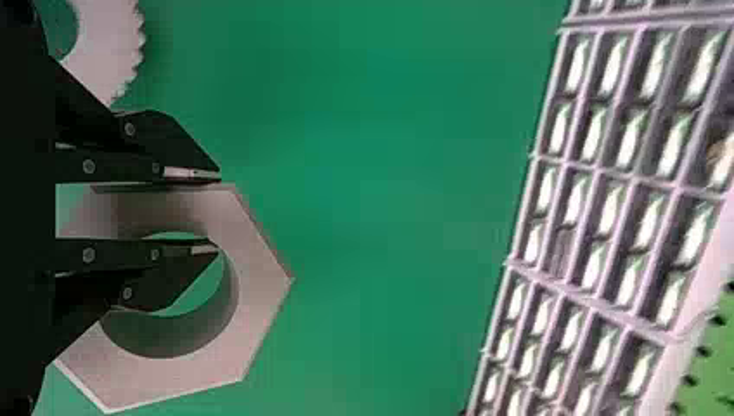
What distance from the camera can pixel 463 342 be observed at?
596 mm

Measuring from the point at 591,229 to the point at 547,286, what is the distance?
0.102 m

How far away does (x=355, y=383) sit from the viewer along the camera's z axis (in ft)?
1.688

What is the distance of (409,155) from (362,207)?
0.079 m

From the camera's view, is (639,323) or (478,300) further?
(478,300)

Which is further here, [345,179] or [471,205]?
[471,205]

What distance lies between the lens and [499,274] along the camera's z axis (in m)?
0.582

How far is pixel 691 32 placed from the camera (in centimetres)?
37.0

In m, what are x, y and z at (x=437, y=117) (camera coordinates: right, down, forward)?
(0.077, -0.107, 0.422)

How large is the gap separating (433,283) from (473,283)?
0.259 feet

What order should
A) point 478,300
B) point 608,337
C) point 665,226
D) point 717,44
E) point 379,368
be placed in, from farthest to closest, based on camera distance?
point 478,300
point 379,368
point 608,337
point 665,226
point 717,44

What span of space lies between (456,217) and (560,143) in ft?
0.550

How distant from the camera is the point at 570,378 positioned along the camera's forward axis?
0.499 m

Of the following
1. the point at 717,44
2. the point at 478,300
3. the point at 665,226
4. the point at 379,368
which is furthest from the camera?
the point at 478,300

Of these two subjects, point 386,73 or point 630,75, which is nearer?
point 386,73

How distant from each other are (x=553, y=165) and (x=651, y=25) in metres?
0.181

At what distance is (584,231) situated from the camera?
0.473 metres

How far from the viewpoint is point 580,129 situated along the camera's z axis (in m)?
0.465

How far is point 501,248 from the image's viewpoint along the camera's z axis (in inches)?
22.21

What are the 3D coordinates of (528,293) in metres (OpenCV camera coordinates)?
(0.234, 0.120, 0.545)

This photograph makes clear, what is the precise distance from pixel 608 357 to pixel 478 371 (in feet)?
0.735

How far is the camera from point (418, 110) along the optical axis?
40.6 cm

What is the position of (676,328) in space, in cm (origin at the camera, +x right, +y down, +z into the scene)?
(33.5, 12.8, 40.3)
